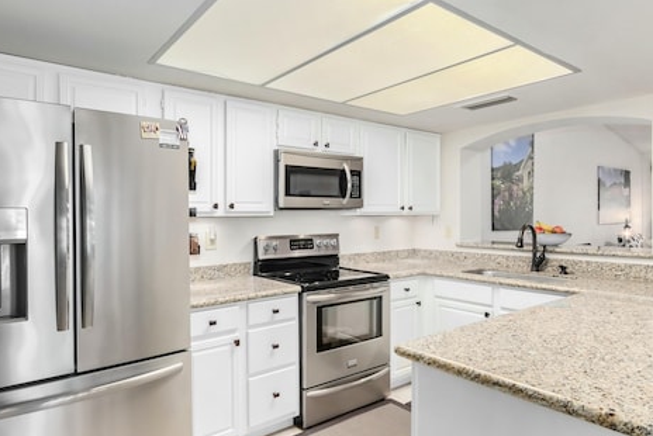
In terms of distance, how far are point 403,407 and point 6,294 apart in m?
2.40

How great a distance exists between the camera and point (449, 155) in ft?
13.1

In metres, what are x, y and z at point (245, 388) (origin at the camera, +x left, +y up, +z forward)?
(0.46, -0.98, 2.38)

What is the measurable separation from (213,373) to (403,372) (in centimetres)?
158

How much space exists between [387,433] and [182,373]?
135 centimetres

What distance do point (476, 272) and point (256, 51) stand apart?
8.32 ft

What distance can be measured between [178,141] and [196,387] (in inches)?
49.8

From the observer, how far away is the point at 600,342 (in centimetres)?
123

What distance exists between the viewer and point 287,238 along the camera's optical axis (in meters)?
3.23

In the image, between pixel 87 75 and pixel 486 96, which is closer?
pixel 87 75

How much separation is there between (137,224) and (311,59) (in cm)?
117

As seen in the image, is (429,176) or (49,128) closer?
(49,128)

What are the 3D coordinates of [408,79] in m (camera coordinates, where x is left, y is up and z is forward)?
(-0.48, 0.80, 2.50)

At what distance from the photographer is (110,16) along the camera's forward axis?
1.69 meters

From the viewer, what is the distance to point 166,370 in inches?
71.5

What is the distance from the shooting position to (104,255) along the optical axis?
5.44 feet

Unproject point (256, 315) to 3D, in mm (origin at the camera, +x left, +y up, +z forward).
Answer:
(404, -568, 2426)

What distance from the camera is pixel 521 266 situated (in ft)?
11.4

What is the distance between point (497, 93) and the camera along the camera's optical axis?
110 inches

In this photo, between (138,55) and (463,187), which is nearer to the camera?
(138,55)

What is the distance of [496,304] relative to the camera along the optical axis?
2952 mm

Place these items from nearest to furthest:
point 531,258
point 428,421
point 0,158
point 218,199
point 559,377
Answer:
1. point 559,377
2. point 428,421
3. point 0,158
4. point 218,199
5. point 531,258

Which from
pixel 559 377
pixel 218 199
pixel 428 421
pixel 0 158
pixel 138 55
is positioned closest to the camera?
pixel 559 377
